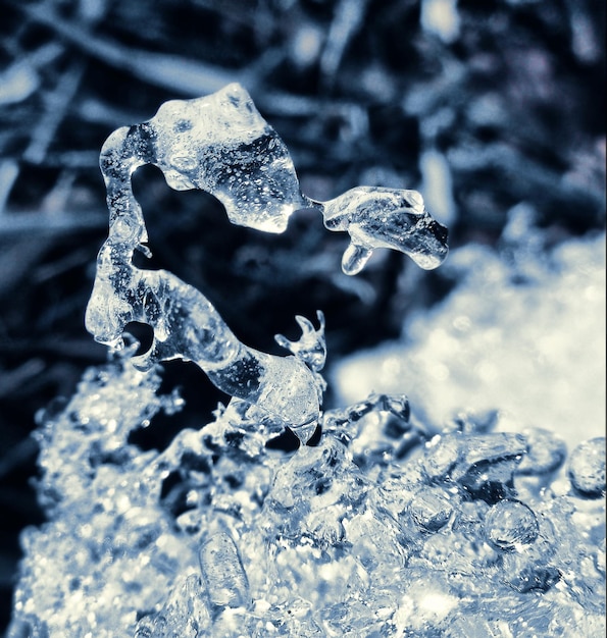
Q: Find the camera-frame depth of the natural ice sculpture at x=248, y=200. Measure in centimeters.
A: 14.9
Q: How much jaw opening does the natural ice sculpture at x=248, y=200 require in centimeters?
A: 5.0
